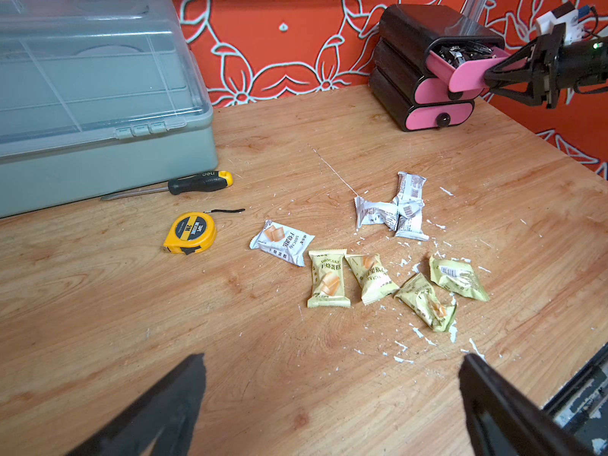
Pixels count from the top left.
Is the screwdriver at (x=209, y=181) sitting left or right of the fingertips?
left
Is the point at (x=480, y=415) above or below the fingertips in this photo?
below
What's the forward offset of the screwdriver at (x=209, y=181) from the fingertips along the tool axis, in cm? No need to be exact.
34 cm
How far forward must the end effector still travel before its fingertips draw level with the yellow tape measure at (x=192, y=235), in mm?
246 mm
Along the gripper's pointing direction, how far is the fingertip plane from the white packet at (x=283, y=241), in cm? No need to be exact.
25 cm
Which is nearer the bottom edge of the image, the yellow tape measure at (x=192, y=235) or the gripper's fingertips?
the gripper's fingertips
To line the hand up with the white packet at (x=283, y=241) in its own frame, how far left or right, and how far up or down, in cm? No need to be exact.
6 cm left, 10 cm down
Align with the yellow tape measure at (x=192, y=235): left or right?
left
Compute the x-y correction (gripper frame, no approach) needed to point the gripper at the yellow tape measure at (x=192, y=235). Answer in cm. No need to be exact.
19 cm left, 9 cm down
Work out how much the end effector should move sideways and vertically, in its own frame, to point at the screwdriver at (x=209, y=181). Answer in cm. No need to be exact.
19 cm left, 5 cm down
